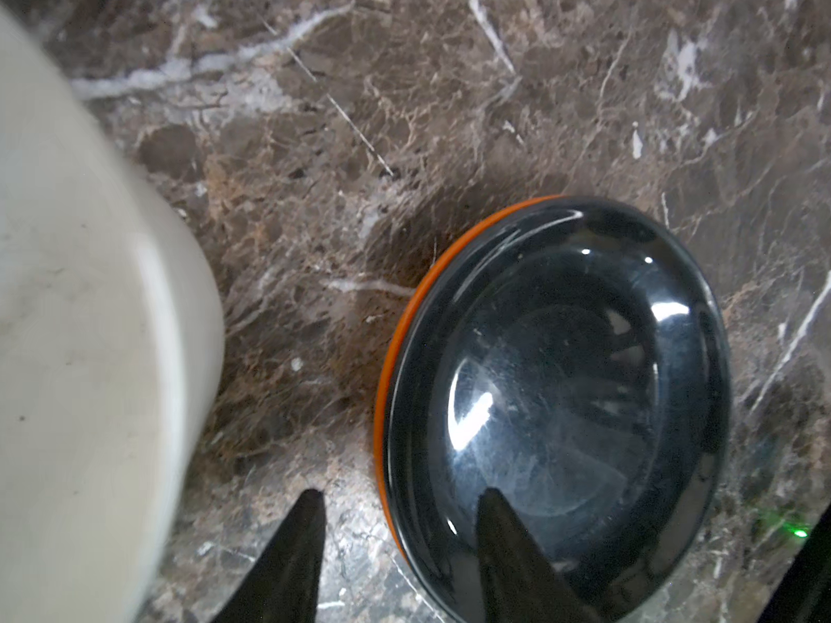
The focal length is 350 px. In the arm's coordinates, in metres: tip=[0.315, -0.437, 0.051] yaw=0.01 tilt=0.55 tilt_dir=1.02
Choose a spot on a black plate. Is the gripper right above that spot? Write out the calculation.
Black plate: at (558, 394)
Where the gripper would land: (383, 489)
Offset right in the picture ≈ 0.074 m
Offset up in the picture ≈ 0.020 m
Picture right, in the arm's axes = (cos(yaw), sin(yaw)) = (cos(0.01), sin(0.01)) = (1.000, 0.010)
Picture up, in the arm's axes = (-sin(yaw), cos(yaw)) = (-0.010, 1.000)
Move = offset right × picture right + offset up × picture up = 0.074 × (1.000, 0.010) + 0.020 × (-0.010, 1.000) = (0.074, 0.021) m
Goal = tip + move = (0.315, -0.437) + (0.074, 0.021) = (0.389, -0.416) m
Length of the move = √(0.074² + 0.021²) = 0.077 m
Lined up (within 0.02 m)? 0.077 ≥ 0.02, so no
